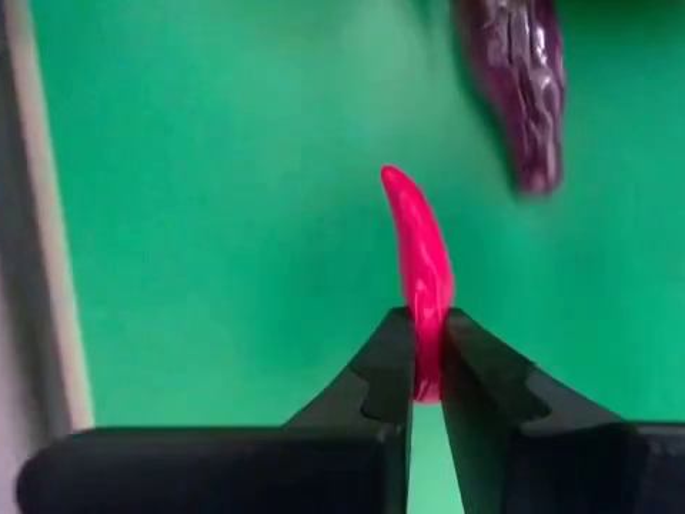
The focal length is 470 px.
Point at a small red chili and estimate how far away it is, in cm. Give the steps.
Pixel: (418, 264)
Opposite edges: (410, 178), (442, 398)
Span in the image = √((442 − 410)² + (398 − 178)²) = 222 px
Physical span ≈ 5.0 cm
Depth = focal length × physical span / span in the image = 470 × 5.0 / 222 = 10.6 cm
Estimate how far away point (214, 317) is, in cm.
13.8
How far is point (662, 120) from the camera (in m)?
0.12
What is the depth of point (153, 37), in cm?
13.4
